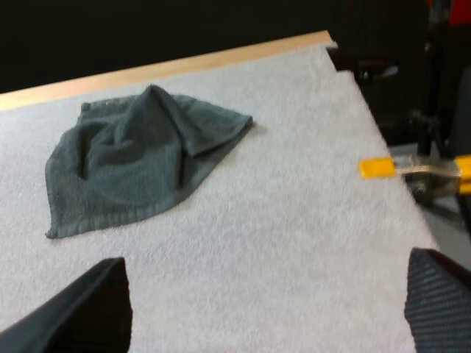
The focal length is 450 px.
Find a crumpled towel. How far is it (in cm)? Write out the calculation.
Position in the image: (133, 157)
Endpoints: (45, 180), (252, 124)
Apparent size = √((252 - 45)² + (180 - 124)²) = 214 px
Physical size ≈ 24.7 cm
Depth = focal length × physical size / apparent size = 450 × 24.7 / 214 = 51.9 cm
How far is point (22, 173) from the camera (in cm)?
57.0
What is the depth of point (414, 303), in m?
0.107
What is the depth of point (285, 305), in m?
0.370
